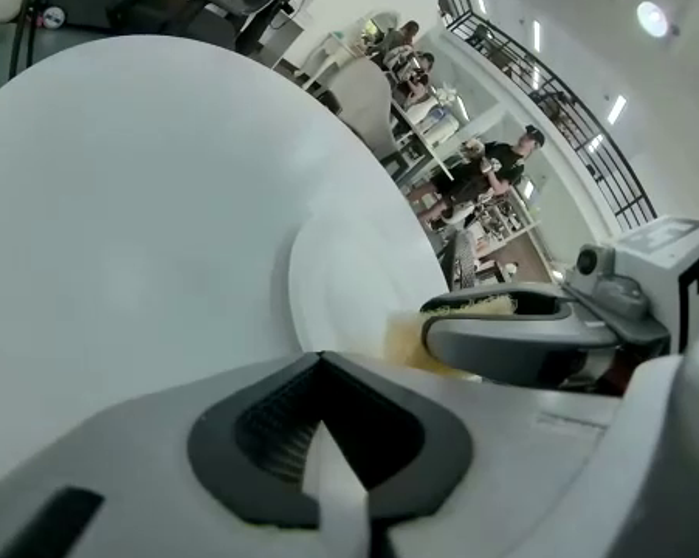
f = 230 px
When the point at (117, 380) and the point at (315, 34) are compared by camera distance, the farther is the point at (315, 34).
The point at (261, 377) appears at a camera distance of 8.5 cm.
Measured from the camera, the point at (479, 75) is 308.6 cm away.
From where the picture was taken, the point at (450, 64) is about 315.7 cm away.
The range from the camera to the point at (422, 408) is 7.2 cm.
The point at (174, 58) is at a depth of 11.2 cm.
The point at (315, 34) and the point at (174, 58) sit about 284.8 cm from each other.
